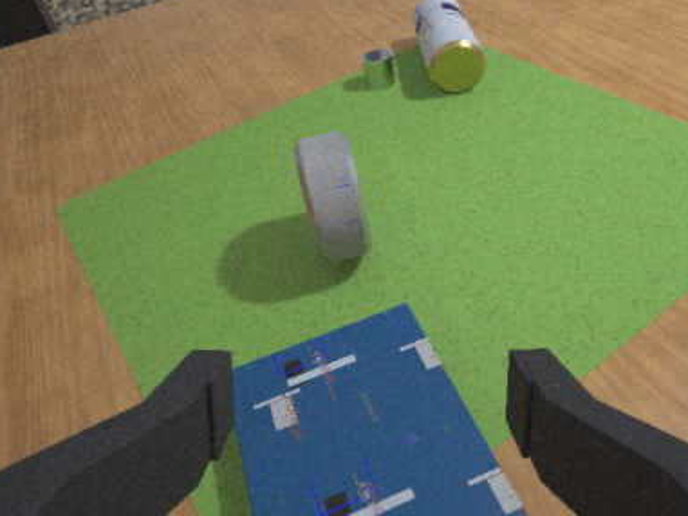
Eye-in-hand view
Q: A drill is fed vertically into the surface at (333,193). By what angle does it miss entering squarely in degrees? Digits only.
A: 51
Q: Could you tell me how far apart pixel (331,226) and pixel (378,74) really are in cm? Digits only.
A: 27.1
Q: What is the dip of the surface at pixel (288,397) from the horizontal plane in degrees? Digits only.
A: 0
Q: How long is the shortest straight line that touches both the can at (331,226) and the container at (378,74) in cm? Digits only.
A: 18.3
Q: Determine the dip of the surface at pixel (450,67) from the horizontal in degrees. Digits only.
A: 90
